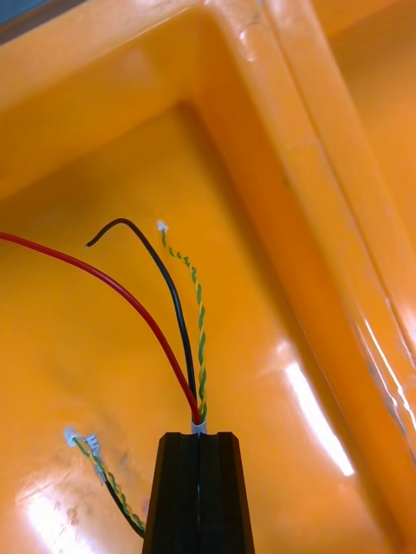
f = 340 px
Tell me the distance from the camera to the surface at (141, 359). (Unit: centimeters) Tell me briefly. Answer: Its depth is about 18.9 centimetres.
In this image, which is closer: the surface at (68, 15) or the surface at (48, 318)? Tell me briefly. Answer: The surface at (68, 15), I think.
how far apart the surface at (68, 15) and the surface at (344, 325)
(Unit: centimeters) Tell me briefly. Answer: roughly 14.2 centimetres
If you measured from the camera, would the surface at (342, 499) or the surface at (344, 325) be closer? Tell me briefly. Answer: Closer: the surface at (344, 325)
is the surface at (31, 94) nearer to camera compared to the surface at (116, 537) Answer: yes
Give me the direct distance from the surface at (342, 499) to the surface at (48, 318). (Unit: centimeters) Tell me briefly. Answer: I get 20.9 centimetres.
